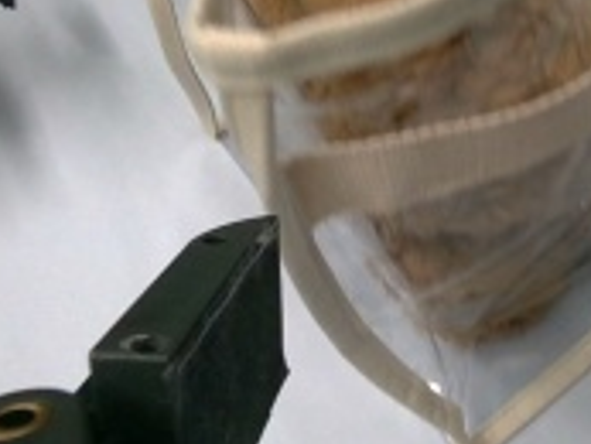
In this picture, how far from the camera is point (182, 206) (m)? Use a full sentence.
The range from the camera to point (182, 206) is 0.419 meters.
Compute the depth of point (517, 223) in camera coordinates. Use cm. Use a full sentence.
In this image, the depth of point (517, 223) is roughly 22.2 centimeters.
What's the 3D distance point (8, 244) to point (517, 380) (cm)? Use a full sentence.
The distance of point (8, 244) from point (517, 380) is about 30.6 centimeters.
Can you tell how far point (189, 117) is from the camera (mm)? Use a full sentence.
Relative to the camera, point (189, 117) sits at a depth of 459 millimeters.
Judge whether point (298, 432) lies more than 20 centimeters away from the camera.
Yes.
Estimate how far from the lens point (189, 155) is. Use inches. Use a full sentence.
The depth of point (189, 155) is 17.3 inches.
